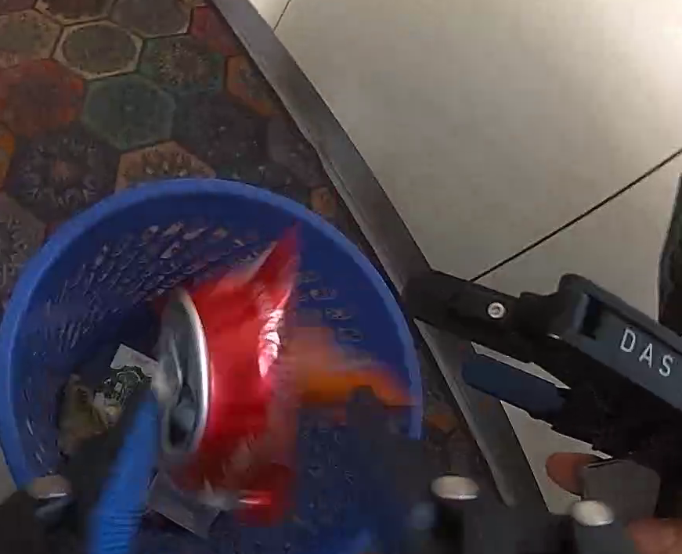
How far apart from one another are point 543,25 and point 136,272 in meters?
0.411

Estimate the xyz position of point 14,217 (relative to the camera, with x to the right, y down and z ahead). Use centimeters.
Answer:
(-36.1, -6.6, 44.4)

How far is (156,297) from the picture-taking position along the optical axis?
1.366 ft

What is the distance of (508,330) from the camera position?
15.6 cm

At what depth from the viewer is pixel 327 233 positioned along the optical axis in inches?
12.87

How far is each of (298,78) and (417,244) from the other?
296 mm

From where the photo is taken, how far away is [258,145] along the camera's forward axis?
656 millimetres

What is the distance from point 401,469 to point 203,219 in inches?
10.46

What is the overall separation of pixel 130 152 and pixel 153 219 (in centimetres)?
31.7

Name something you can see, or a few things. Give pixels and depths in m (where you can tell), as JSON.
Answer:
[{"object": "crushed red can", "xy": [234, 368]}, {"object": "hexagon-patterned rug", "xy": [70, 62], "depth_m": 0.548}, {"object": "blue perforated waste basket", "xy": [70, 289]}]

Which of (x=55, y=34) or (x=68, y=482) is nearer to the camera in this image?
(x=68, y=482)

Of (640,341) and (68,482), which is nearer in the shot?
(68,482)

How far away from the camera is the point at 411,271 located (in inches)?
25.41

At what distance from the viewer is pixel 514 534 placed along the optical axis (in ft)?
0.237

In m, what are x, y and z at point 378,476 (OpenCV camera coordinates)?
(0.009, 0.040, 0.091)

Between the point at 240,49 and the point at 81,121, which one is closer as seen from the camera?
the point at 81,121

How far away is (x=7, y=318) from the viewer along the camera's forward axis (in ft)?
0.681

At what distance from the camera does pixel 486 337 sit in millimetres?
163
